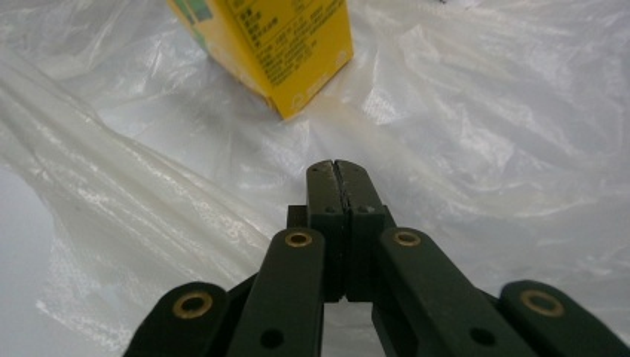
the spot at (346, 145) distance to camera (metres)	0.124
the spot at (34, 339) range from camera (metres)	0.127
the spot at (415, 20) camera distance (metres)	0.133
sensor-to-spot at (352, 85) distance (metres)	0.134
